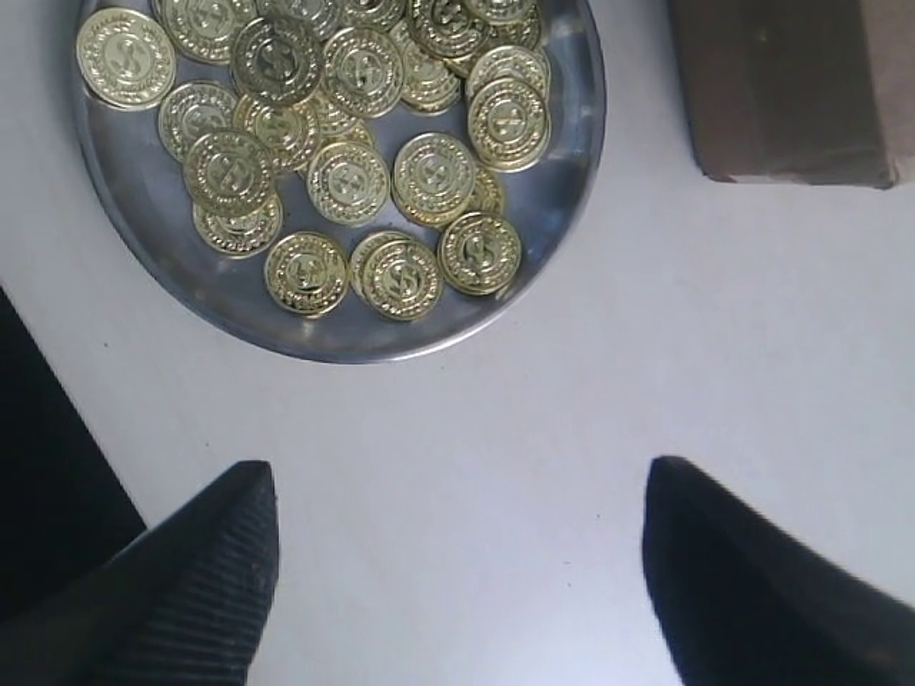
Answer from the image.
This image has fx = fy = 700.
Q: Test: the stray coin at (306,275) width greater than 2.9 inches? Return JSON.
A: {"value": false}
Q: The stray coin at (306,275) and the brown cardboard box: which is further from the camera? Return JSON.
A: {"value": "stray coin"}
